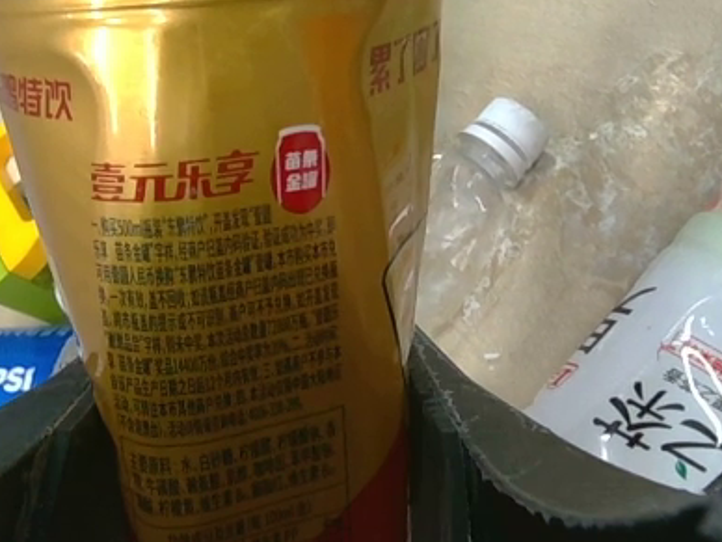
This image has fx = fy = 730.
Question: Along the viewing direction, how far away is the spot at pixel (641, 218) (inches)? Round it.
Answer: About 12 inches.

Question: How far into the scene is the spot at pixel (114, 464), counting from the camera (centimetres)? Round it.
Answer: I'd estimate 8 centimetres.

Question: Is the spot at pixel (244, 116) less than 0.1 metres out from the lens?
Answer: Yes.

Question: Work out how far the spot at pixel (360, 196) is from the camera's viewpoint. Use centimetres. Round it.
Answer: Approximately 8 centimetres.

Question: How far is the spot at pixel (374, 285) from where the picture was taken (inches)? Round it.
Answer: It's roughly 4 inches from the lens.

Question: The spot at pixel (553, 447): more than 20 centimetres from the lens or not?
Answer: No.

